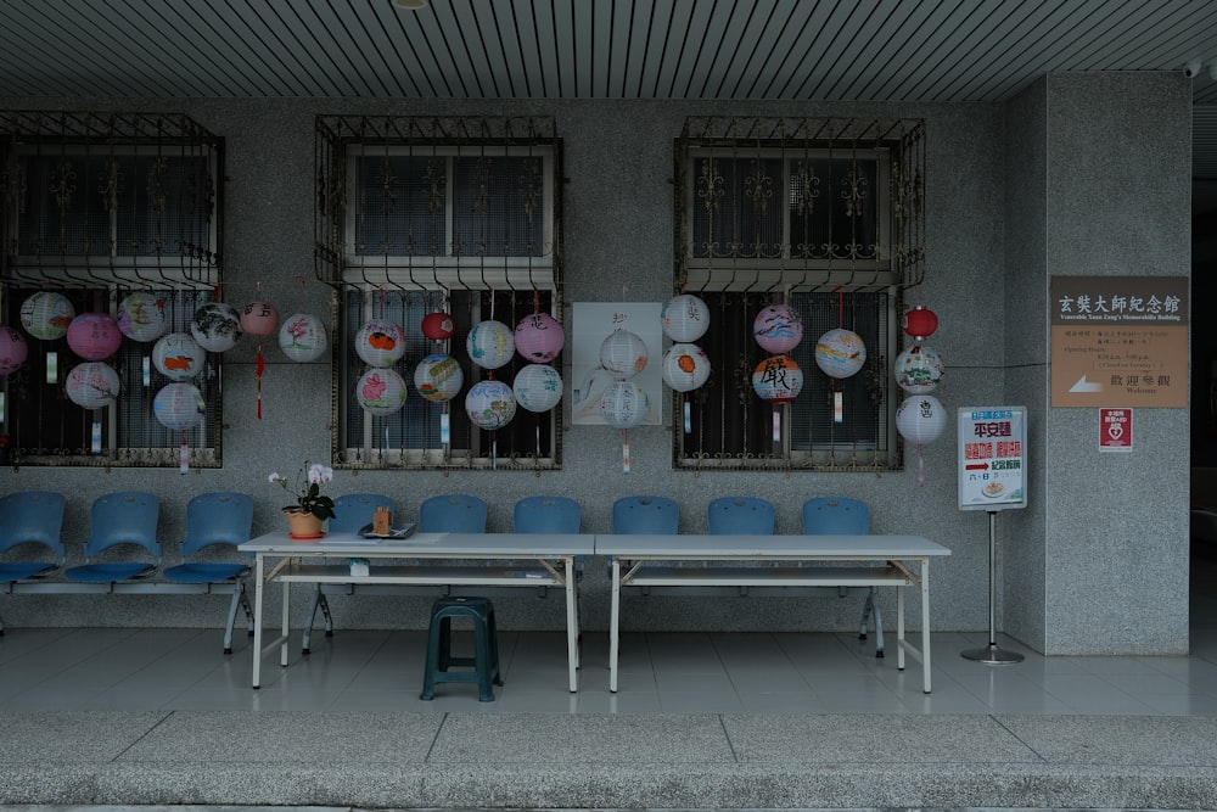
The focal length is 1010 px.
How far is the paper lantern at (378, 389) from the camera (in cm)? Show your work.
Endpoints: (355, 392), (407, 392)
True span: about 31.8 cm
Span in pixels = 407 - 355 = 52 px
Depth = focal length * true span / span in pixels = 1010 * 31.8 / 52 = 617.7 cm
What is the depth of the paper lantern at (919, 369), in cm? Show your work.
Endpoints: (919, 344), (919, 394)
True span: about 30.7 cm
Span in pixels = 394 - 344 = 50 px
Depth = focal length * true span / span in pixels = 1010 * 30.7 / 50 = 620.1 cm
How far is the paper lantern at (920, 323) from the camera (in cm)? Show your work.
Endpoints: (902, 324), (939, 324)
True span: about 22.8 cm
Span in pixels = 939 - 902 = 37 px
Depth = focal length * true span / span in pixels = 1010 * 22.8 / 37 = 622.4 cm
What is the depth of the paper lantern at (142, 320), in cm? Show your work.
Endpoints: (117, 317), (167, 317)
True span: about 31.1 cm
Span in pixels = 167 - 117 = 50 px
Depth = focal length * true span / span in pixels = 1010 * 31.1 / 50 = 628.2 cm
